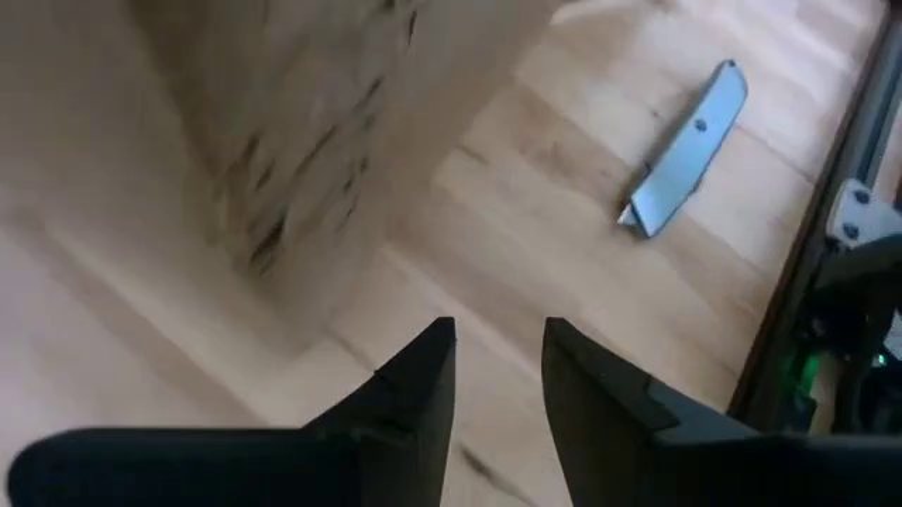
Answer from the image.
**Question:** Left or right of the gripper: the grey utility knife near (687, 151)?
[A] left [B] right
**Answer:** [B]

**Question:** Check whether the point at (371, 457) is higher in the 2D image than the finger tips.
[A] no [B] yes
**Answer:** [A]

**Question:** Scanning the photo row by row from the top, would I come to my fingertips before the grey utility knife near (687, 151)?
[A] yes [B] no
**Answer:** [B]

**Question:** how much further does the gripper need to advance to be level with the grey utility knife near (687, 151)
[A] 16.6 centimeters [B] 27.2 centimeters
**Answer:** [A]

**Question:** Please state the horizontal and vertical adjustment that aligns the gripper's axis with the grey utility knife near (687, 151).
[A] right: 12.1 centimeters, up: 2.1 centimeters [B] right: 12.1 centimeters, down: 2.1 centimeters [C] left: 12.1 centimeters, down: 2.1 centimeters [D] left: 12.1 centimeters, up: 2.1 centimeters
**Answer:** [A]

